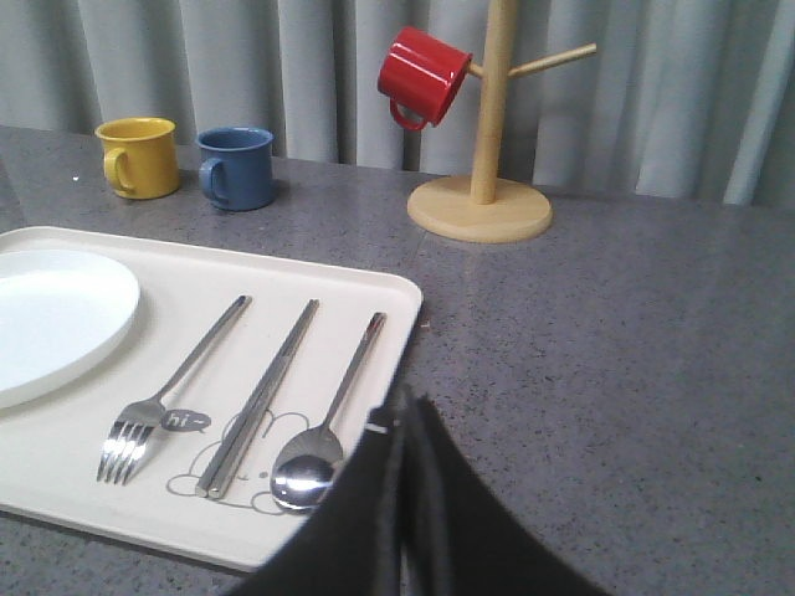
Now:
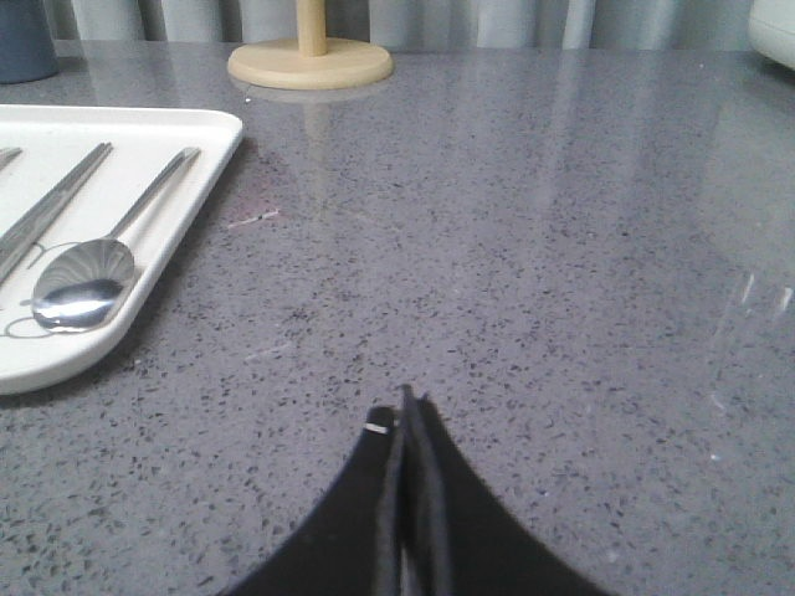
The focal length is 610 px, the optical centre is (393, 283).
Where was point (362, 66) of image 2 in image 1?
[524, 222]
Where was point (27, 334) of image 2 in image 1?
[267, 509]
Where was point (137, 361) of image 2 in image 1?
hidden
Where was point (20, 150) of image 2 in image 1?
[251, 299]
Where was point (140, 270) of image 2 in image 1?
[343, 450]
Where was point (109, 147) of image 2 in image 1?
[317, 303]
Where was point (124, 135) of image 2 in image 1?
[328, 290]
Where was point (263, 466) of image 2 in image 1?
out of view
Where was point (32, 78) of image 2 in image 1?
[254, 208]
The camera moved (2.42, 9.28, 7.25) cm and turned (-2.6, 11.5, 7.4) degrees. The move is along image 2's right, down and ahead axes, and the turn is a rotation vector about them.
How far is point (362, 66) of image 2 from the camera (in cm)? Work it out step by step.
In image 1: (524, 222)
Lens distortion: small
With the camera's turn undone = (524, 222) rotated by (2.6, -11.5, -7.4) degrees = (390, 187)
Disparity in y = 187 - 66 = 121 px
Pixels from centre = 187 - 283 = -96 px
Depth = (focal length * move down - pixels from centre * move ahead) / disparity = (610 * 9.28 - (-96) * 7.25) / 121 = (5660.8 - (-696)) / 121 = 6356.8 / 121 = 52.5 cm
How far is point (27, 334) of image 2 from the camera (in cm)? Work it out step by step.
In image 1: (267, 509)
Lens distortion: small
With the camera's turn undone = (267, 509) rotated by (2.6, -11.5, -7.4) degrees = (166, 513)
Disparity in y = 513 - 334 = 179 px
Pixels from centre = 513 - 283 = 230 px
Depth = (focal length * move down - pixels from centre * move ahead) / disparity = (610 * 9.28 - 230 * 7.25) / 179 = (5660.8 - 1667.5) / 179 = 3993.3 / 179 = 22.3 cm
